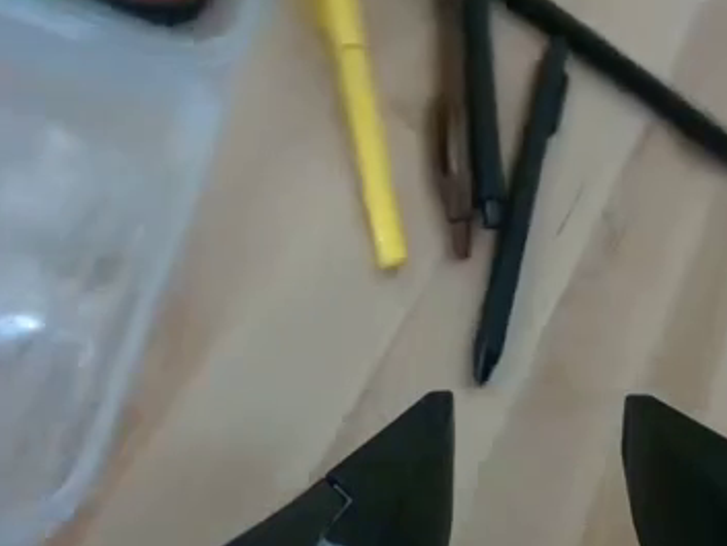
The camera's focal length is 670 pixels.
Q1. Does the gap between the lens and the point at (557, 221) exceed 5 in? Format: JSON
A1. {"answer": true}

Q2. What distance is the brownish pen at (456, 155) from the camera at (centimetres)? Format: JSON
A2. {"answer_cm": 23.3}

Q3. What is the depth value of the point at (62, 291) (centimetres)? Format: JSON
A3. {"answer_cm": 19.5}

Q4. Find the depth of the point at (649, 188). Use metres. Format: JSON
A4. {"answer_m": 0.262}

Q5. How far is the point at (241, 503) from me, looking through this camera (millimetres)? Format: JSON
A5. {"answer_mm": 191}

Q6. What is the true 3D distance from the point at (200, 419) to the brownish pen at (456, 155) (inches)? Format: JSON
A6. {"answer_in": 4.7}

